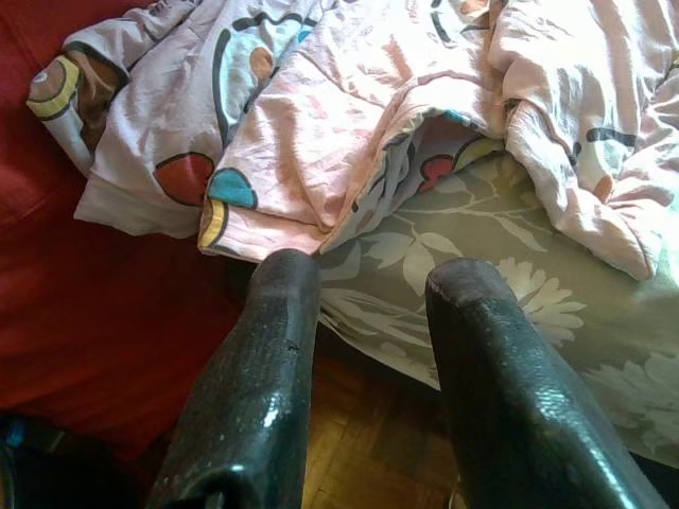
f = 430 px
Question: Range to the point at column 295, row 267? (Unit: millimetres) Just the number.
Answer: 91

Question: What distance separates the point at column 254, row 100 from the camera? (Unit: millimetres) Just the number.
Answer: 431

Question: Please report the distance between the lens and the point at column 418, row 134. (Unit: millimetres) Just the number.
Answer: 369

Question: Please tell me the depth of the point at column 150, row 175 as seen from the camera. (Unit: millimetres) Just the number.
Answer: 409

Question: Does the camera see the point at column 573, row 36 at a greater distance than the point at column 309, row 318?
Answer: Yes.

Question: is the point at column 469, row 321 closer than 30 mm to the camera
Answer: No.

